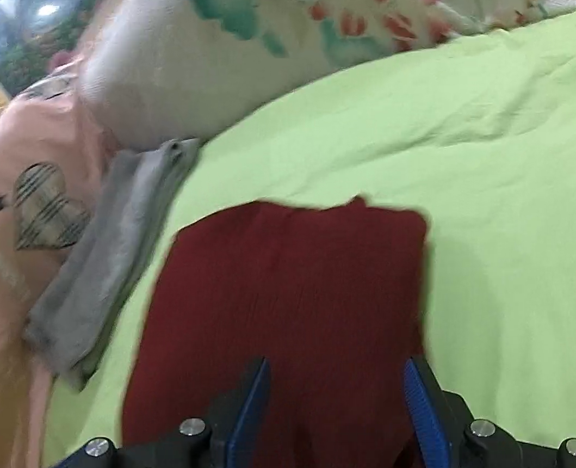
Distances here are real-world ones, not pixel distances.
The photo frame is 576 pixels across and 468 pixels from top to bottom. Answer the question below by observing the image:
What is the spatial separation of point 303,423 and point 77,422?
1.458 feet

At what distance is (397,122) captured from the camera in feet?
1.075

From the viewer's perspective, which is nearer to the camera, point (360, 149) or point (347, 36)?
point (360, 149)

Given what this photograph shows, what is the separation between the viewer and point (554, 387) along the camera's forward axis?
4.43 inches

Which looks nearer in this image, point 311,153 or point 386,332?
point 386,332

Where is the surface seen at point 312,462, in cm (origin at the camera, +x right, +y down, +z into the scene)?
(0.8, 9.8, 12.0)

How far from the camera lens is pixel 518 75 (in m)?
0.253

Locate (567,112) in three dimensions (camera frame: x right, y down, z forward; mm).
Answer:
(236, -119, 202)

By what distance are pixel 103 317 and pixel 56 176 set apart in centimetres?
37.5

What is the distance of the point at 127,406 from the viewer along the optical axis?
199 millimetres

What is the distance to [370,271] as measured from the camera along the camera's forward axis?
185mm

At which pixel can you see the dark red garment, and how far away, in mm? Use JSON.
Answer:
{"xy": [286, 333], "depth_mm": 174}

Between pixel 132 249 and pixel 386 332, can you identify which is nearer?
pixel 386 332

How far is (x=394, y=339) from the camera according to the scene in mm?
144

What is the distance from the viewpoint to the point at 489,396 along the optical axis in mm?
135

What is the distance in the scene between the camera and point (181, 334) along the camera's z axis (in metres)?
0.212

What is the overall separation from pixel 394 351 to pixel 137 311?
41.1cm

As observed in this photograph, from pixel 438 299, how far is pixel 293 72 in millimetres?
434
